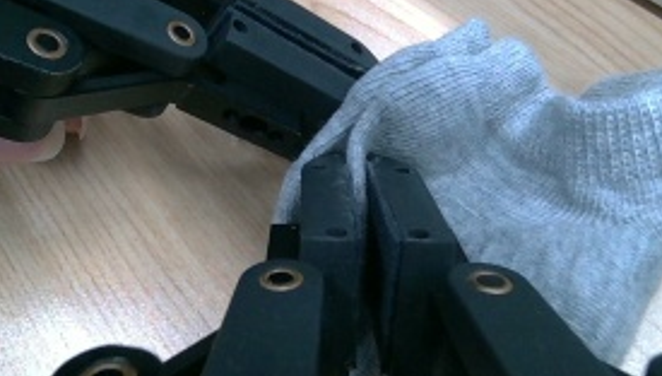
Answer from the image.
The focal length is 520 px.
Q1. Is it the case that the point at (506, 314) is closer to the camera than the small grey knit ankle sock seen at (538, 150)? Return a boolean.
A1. True

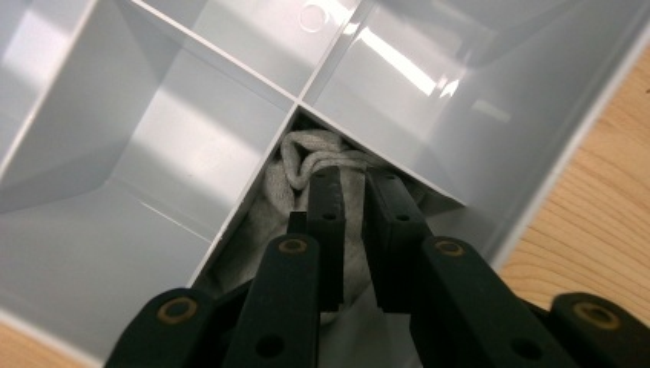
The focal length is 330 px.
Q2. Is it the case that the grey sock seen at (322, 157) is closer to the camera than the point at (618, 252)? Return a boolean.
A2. True

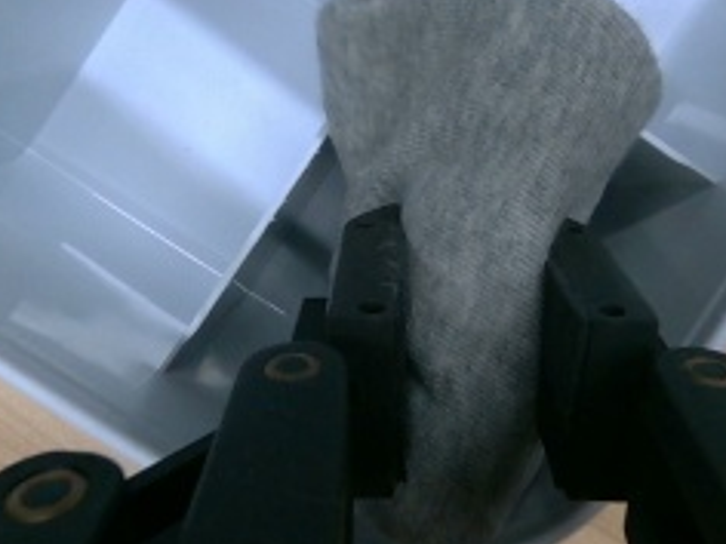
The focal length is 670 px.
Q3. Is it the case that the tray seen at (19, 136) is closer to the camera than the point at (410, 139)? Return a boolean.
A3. False

